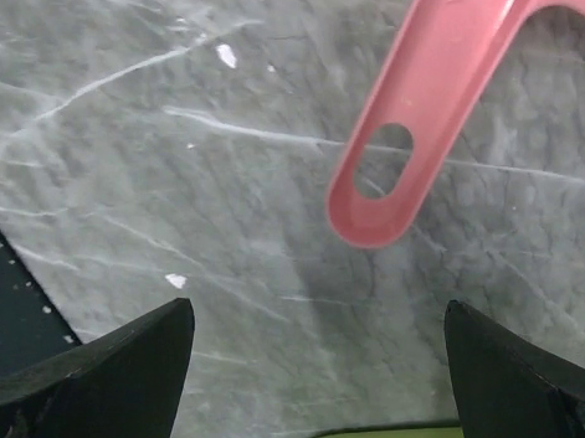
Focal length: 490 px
The lateral shift required before the jaws line up with the pink dustpan handle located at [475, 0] is 4 cm right.
Only counting the approach direction, the pink dustpan handle is forward of the fingertip plane by 5 cm.
